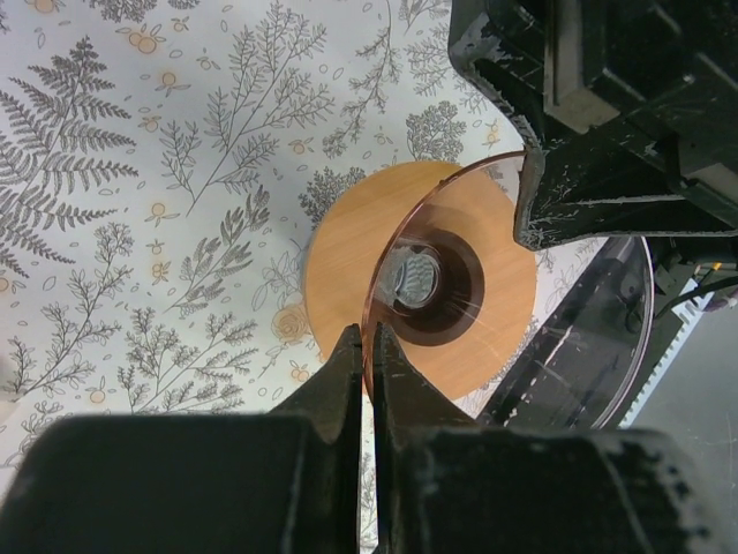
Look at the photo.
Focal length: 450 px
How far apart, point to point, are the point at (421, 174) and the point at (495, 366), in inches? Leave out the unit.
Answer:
3.9
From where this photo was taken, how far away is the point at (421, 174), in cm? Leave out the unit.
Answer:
21.6
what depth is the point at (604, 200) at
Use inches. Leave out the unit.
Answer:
5.3
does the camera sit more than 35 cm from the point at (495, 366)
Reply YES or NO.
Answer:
NO.
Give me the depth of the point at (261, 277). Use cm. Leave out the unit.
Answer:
33.3
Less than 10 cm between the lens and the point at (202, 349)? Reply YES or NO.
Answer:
NO.
